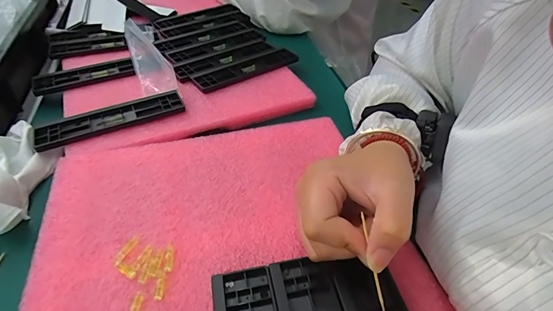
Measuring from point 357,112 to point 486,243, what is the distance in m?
0.20

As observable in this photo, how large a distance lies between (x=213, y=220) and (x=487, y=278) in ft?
0.67

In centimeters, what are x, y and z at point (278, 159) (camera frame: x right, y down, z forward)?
(0.2, 0.4, 35.3)

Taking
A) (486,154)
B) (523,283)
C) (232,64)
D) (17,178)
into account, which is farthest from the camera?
(232,64)

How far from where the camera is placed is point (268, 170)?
0.34 meters

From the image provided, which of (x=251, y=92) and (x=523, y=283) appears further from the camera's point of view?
(x=251, y=92)

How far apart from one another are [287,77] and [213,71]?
0.10 m

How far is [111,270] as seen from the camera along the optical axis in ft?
0.85

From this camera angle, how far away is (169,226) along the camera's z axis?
28.9cm

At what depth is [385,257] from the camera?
0.684 ft

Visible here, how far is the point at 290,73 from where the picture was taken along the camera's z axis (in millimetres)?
487

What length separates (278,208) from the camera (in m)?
0.30

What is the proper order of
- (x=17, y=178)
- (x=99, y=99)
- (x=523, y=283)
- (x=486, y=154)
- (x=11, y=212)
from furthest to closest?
(x=99, y=99) > (x=17, y=178) > (x=11, y=212) > (x=486, y=154) > (x=523, y=283)

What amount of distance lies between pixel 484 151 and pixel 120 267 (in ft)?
0.91

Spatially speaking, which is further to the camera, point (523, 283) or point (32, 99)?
point (32, 99)

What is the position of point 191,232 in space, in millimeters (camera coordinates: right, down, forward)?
(-72, 65, 285)

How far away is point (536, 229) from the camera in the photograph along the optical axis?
18.5cm

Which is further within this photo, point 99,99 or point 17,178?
point 99,99

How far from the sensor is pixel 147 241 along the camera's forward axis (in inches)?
10.86

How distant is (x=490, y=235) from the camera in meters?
0.20

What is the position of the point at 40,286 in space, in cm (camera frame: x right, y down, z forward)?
(-17.4, 9.6, 24.8)

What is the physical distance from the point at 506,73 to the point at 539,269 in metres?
0.13

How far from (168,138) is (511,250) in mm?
322
